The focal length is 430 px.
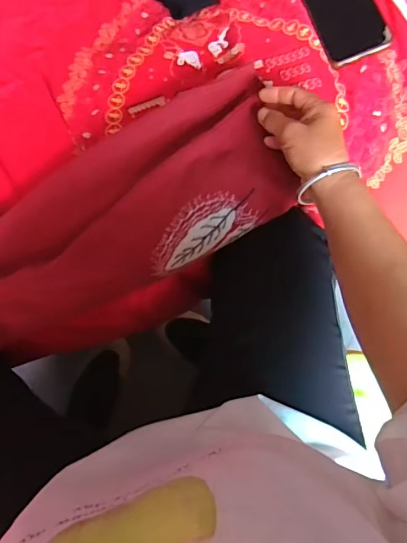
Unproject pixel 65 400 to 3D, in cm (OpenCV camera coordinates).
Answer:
(-29.4, 27.4, 93.4)

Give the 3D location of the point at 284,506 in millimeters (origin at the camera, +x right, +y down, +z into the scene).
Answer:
(42, 122, 233)

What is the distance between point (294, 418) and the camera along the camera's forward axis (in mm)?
446

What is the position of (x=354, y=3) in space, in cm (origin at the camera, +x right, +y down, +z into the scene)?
(18.5, -33.0, 51.6)

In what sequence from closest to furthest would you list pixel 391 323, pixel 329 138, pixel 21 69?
pixel 391 323 < pixel 329 138 < pixel 21 69

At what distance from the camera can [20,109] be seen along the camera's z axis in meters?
0.516

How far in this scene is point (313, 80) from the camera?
493mm

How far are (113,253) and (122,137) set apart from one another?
0.126 m

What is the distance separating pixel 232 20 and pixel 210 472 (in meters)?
0.510

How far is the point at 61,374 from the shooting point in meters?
0.932

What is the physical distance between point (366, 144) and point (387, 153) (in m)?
0.030

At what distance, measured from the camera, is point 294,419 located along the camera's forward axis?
17.57 inches

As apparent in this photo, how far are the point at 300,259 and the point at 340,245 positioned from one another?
12.3cm

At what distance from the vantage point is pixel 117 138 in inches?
18.02

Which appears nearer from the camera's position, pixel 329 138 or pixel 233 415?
pixel 329 138

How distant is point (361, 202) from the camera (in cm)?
37.0

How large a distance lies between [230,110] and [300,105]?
0.083m

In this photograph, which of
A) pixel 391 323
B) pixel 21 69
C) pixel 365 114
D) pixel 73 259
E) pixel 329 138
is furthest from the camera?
pixel 21 69

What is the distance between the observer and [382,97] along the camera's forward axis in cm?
49.2

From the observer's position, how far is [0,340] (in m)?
0.467

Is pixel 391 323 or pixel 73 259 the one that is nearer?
pixel 391 323

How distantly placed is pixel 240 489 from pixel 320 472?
0.155ft

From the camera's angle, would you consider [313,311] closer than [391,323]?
No
